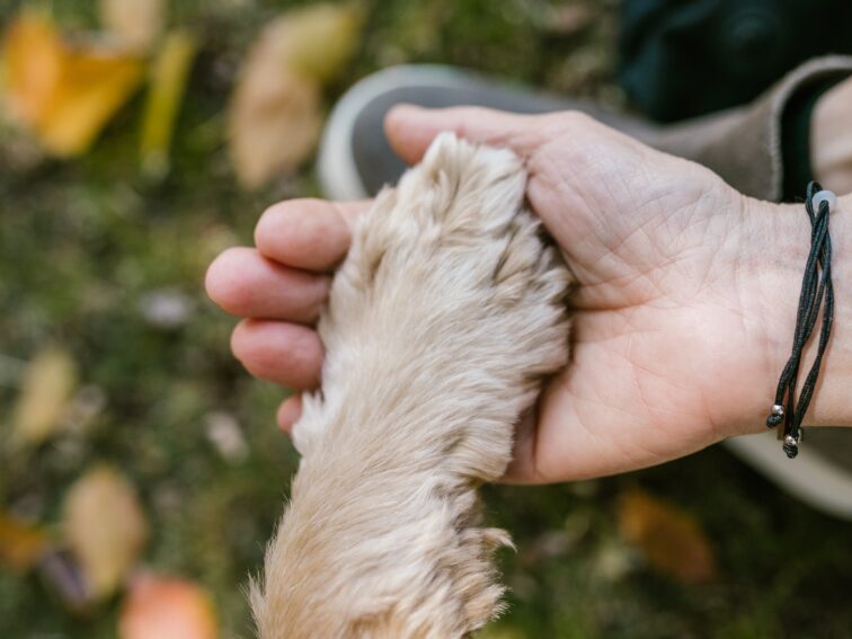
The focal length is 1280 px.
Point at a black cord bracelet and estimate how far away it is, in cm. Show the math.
Pixel: (807, 321)
Opposite edges: (787, 454), (827, 191)
Size in pixels = √((827 - 787)² + (454 - 191)²) = 266 px
Real size ≈ 7.2 cm
Distance from the camera = focal length × real size / size in pixels = 1280 × 7.2 / 266 = 34.6 cm
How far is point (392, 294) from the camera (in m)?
0.353
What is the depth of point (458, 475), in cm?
34.5
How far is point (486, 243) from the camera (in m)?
0.355
